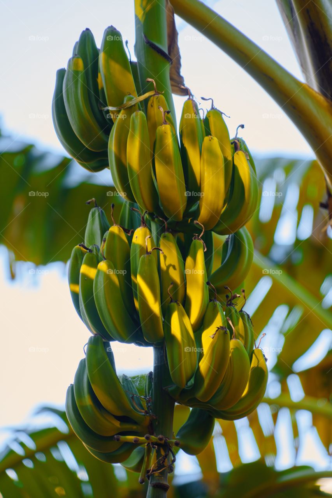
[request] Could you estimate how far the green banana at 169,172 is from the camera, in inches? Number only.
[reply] 43
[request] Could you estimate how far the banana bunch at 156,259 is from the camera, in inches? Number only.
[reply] 43
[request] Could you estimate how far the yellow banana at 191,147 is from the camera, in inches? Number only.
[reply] 45
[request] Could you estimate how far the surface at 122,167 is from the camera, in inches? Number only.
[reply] 45
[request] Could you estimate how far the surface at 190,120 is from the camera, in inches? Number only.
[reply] 45
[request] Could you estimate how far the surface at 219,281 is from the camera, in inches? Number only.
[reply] 47
